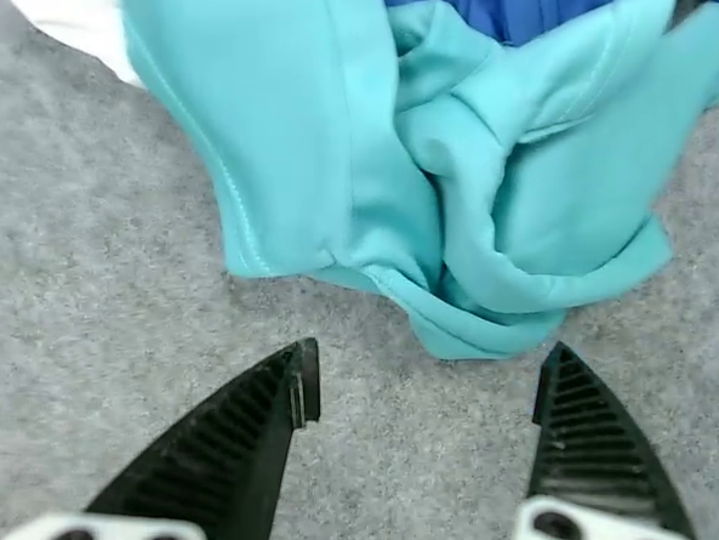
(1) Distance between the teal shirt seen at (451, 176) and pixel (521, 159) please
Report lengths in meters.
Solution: 0.028 m
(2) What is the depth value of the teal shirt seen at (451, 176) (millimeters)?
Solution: 167 mm
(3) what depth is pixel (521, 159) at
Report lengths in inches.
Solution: 7.0 in
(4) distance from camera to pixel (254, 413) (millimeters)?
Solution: 105 mm
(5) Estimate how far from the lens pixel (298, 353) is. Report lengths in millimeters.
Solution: 123 mm
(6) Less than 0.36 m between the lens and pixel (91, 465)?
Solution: Yes
